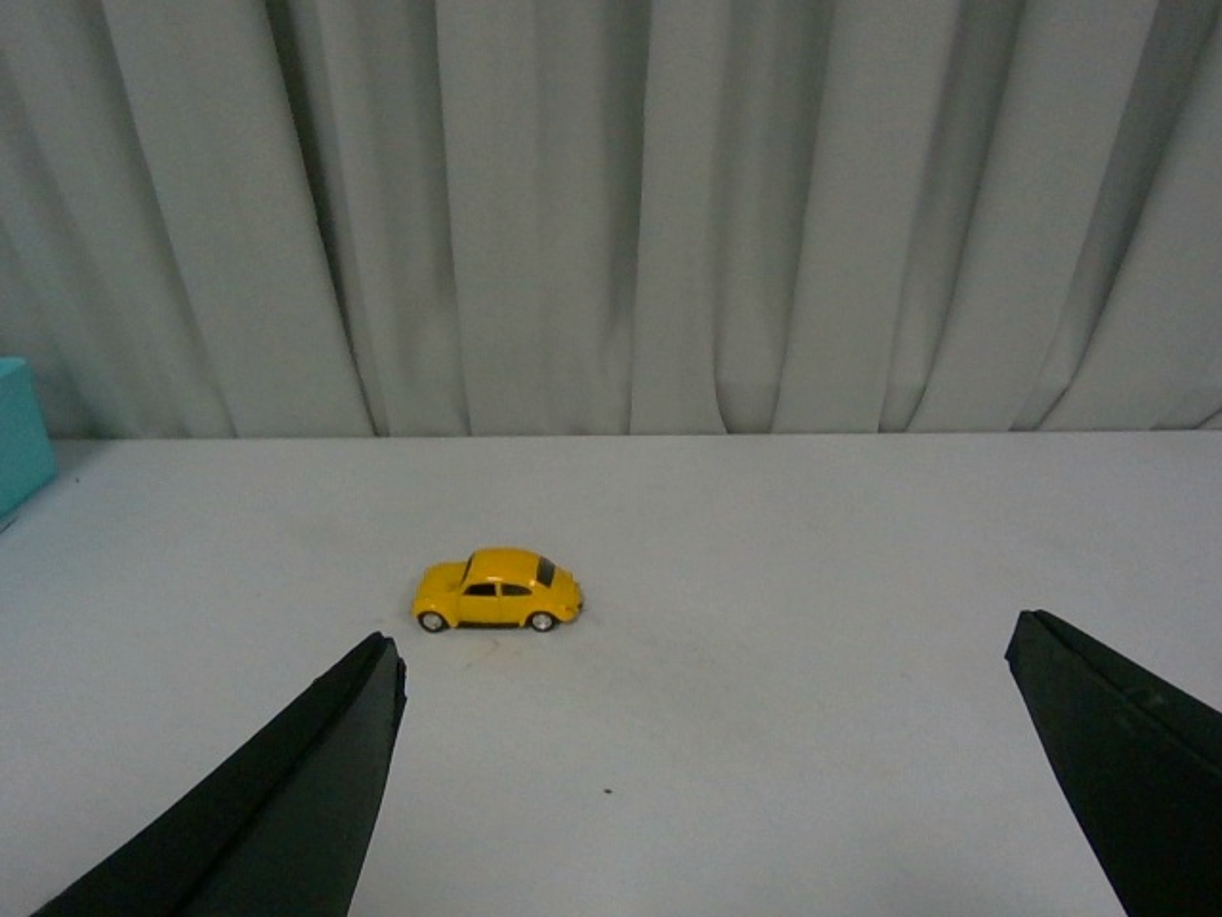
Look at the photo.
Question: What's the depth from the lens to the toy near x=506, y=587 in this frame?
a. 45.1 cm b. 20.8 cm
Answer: a.

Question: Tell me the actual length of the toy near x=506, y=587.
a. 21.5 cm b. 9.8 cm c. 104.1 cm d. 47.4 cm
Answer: b.

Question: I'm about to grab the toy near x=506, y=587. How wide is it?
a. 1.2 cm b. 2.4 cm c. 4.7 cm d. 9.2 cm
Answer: c.

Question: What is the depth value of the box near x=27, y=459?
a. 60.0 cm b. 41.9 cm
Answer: a.

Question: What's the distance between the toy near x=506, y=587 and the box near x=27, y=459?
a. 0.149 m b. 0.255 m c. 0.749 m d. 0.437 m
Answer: d.

